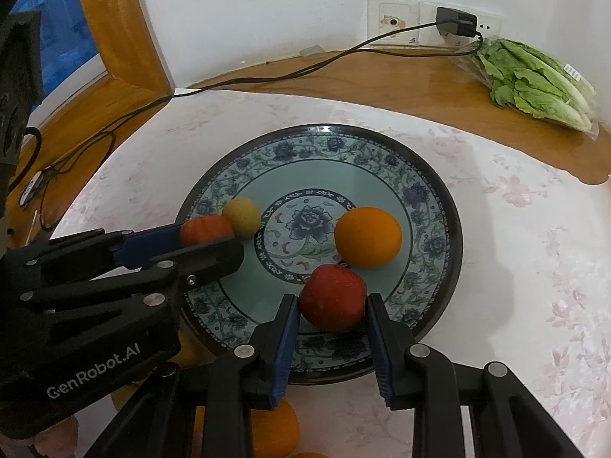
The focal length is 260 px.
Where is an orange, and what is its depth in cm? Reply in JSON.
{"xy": [368, 236], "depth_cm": 12.6}
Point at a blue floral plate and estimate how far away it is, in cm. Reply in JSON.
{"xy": [427, 186], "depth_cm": 16.0}
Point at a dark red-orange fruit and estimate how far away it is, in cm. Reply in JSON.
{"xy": [205, 229], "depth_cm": 12.6}
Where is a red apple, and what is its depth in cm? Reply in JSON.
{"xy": [333, 304], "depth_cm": 10.7}
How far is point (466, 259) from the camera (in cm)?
14.5
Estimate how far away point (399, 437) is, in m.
0.10
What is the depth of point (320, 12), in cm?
29.1
